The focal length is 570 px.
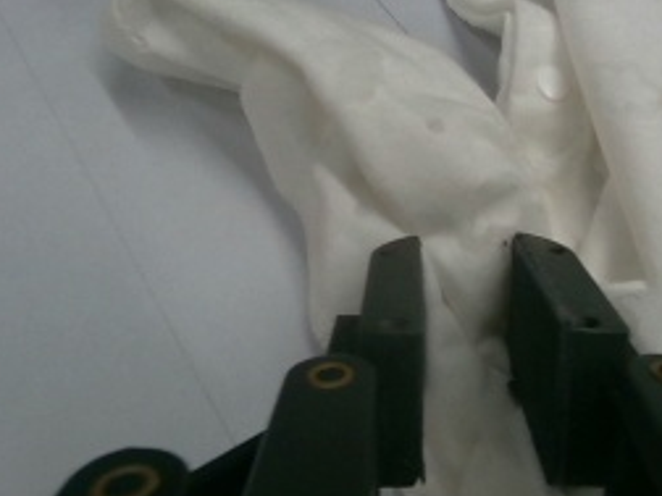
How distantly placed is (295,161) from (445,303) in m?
0.041

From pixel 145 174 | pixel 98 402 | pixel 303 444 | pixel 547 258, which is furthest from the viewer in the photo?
pixel 145 174

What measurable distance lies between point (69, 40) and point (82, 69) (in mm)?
11

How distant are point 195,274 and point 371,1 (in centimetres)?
9.5

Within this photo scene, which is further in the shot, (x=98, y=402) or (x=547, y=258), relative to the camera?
(x=98, y=402)

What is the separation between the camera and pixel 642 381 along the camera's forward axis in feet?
0.207

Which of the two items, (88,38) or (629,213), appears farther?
(88,38)

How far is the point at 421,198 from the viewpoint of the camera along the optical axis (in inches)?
3.79

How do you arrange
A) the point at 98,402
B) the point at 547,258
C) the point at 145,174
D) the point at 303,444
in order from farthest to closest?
the point at 145,174, the point at 98,402, the point at 547,258, the point at 303,444

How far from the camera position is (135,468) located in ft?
0.203

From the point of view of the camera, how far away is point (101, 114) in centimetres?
15.4

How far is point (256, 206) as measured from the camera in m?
0.141

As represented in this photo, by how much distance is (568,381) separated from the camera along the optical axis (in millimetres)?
70

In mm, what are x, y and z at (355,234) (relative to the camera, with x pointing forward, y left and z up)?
(99, -5, 2)

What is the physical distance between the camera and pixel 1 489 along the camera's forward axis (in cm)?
11.7

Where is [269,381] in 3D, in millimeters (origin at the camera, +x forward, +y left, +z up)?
(123, 12, -28)

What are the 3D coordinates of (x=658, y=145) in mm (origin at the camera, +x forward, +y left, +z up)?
(98, -60, 19)

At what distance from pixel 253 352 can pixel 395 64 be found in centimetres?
6.7

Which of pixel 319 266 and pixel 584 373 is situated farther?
pixel 319 266

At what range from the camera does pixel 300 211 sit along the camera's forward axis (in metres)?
0.118

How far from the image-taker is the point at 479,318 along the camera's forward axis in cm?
9.4

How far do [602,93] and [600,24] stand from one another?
0.022m

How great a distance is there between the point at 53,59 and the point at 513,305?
5.41 inches
